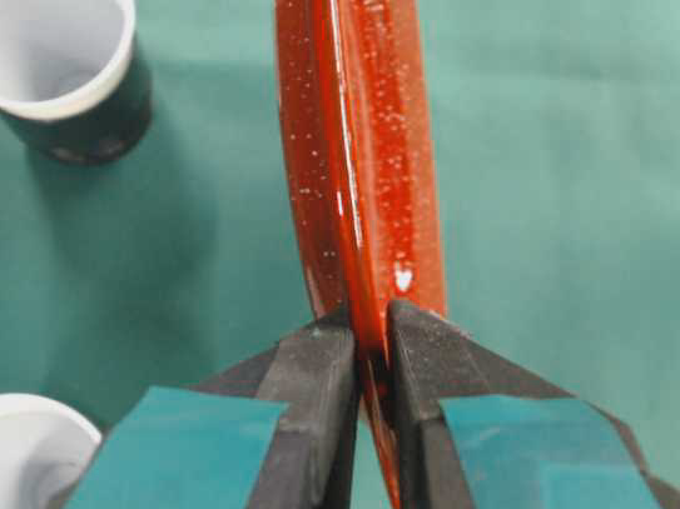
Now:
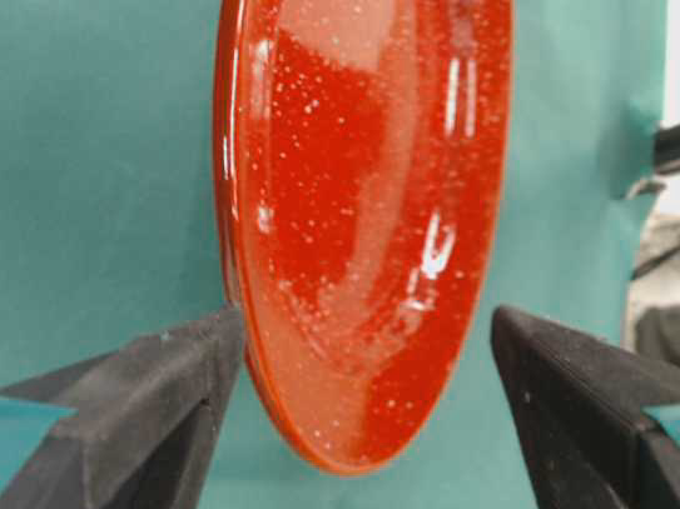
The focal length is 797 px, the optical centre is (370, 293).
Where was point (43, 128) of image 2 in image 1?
[245, 265]
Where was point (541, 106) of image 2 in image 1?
out of view
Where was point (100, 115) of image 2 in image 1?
[290, 244]
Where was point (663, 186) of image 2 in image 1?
out of view
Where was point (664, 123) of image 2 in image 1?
out of view
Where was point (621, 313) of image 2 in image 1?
out of view
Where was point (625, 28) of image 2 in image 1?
out of view
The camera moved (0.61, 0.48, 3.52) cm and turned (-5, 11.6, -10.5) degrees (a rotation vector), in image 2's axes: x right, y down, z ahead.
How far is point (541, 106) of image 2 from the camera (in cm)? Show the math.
Same point in image 1: out of view, so can't triangulate
Depth by eye ≈ 41.8 cm
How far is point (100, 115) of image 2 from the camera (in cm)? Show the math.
Same point in image 1: (290, 244)
Lens distortion: small
With the camera's turn undone = (290, 244) rotated by (5, -11.6, 10.5) degrees = (138, 140)
Parallax in x = 138 − 100 = 38 px
Pixels from centre = 138 − 370 = -232 px
Depth = (focal length × move right − pixels from centre × move ahead) ÷ parallax = (797 × 0.61 − (-232) × 3.52) ÷ 38 = (486.17 − (-816.64)) ÷ 38 = 1302.81 ÷ 38 = 34.3 cm
